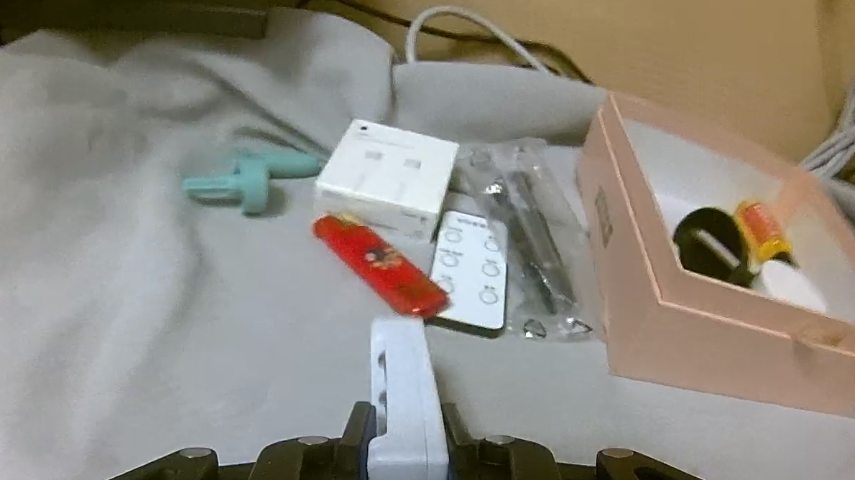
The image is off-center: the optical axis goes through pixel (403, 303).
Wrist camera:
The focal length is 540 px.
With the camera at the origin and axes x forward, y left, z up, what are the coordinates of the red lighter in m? [0.259, 0.011, 0.008]
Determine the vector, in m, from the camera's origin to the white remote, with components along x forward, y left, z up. [0.275, -0.035, 0.005]
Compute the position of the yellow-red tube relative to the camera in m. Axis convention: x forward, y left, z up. [0.329, -0.262, 0.036]
